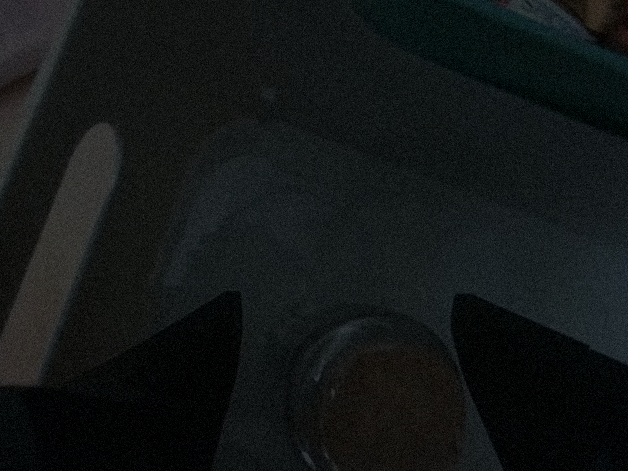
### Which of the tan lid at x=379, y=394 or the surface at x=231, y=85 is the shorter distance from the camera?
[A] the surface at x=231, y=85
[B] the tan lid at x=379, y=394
B

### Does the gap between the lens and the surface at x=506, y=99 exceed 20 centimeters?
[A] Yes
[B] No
B

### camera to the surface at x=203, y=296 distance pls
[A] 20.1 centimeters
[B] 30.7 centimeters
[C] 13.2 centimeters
C

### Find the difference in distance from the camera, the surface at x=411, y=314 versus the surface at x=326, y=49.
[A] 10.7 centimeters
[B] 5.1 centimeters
B

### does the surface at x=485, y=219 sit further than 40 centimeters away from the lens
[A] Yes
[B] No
B

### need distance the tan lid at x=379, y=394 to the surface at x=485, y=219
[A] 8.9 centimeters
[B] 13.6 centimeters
A

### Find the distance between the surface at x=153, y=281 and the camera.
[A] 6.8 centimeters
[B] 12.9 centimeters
B

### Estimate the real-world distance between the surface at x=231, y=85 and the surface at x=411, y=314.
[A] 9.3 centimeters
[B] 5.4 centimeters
A

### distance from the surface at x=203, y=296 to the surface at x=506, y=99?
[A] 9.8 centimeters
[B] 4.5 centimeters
A

